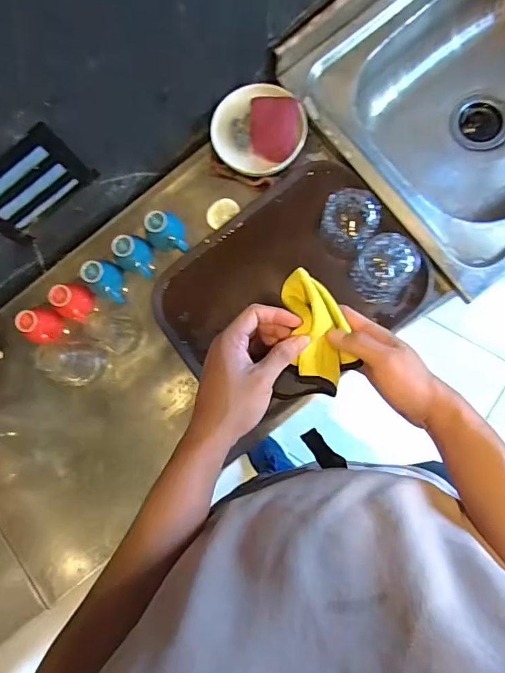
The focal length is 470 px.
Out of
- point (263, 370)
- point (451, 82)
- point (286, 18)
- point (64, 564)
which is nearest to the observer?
point (263, 370)

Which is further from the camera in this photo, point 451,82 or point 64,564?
point 451,82

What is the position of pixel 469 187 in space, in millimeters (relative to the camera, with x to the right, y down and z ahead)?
(412, -283, 884)

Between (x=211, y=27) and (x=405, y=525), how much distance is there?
26.10 inches

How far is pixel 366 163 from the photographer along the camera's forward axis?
2.438 ft

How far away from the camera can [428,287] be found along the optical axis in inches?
28.37

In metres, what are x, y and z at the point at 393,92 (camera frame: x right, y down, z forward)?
(0.262, -0.454, 0.869)

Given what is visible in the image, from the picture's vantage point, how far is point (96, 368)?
2.471ft

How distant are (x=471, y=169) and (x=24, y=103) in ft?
2.508

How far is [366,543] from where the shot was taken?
0.301m

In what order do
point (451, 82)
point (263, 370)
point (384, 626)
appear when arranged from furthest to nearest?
1. point (451, 82)
2. point (263, 370)
3. point (384, 626)

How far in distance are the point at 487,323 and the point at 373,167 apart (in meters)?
0.893

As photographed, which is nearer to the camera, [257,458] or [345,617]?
[345,617]

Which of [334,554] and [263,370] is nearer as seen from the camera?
[334,554]

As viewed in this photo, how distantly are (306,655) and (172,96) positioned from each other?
0.714 metres

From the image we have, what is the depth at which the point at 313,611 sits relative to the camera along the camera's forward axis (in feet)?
0.839

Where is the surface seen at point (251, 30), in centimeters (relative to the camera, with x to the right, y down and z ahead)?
(-0.1, -44.8, 68.4)

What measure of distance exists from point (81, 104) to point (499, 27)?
0.773 meters

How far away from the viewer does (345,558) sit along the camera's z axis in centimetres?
29.0

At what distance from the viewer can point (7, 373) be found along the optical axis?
31.67 inches

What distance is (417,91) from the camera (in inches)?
34.31

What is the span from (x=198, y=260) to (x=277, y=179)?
7.41 inches

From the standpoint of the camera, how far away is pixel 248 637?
246mm
